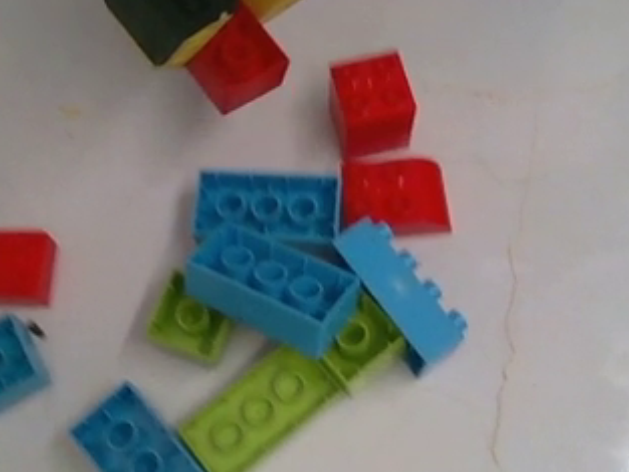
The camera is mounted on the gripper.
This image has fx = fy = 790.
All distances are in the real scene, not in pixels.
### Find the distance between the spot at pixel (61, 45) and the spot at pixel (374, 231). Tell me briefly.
Close to 201 millimeters.

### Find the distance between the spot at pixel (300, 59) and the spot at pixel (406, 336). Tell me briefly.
Close to 160 millimeters.

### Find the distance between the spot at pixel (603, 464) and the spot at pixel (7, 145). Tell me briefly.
Close to 309 millimeters.

